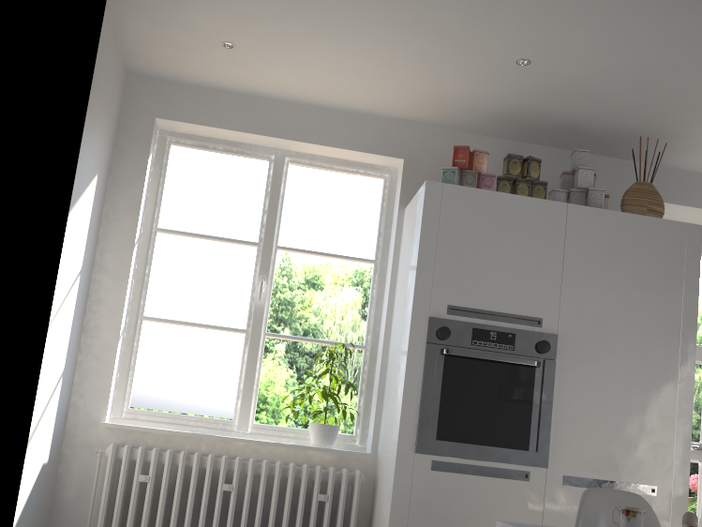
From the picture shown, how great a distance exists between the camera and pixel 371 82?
13.3ft

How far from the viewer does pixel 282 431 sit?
420 centimetres

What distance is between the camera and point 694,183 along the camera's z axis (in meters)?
4.61

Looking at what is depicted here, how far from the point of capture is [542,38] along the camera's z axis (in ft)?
11.3

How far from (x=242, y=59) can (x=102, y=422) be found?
5.95 feet

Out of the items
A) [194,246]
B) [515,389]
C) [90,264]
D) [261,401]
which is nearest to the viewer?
[515,389]

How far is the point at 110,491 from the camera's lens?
12.4ft

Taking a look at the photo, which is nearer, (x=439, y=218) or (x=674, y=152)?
(x=439, y=218)

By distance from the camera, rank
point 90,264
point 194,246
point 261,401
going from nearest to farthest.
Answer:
1. point 90,264
2. point 194,246
3. point 261,401

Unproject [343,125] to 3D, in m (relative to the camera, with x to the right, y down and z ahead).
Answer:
(-0.04, -0.72, 4.40)

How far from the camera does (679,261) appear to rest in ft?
12.9

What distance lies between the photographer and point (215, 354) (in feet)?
14.0

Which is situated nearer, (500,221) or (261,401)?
(500,221)

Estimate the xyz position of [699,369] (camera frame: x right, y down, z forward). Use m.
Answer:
(5.72, 1.74, 13.40)

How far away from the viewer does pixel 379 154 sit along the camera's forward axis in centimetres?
439

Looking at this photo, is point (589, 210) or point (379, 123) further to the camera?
point (379, 123)

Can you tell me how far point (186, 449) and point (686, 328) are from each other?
2.45 metres

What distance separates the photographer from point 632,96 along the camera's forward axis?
384cm

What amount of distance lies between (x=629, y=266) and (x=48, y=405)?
8.81ft

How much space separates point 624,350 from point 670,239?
595 millimetres

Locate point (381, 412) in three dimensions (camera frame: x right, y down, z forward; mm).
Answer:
(155, 742, 4111)

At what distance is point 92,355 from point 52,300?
1.54 meters

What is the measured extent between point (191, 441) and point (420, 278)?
53.3 inches
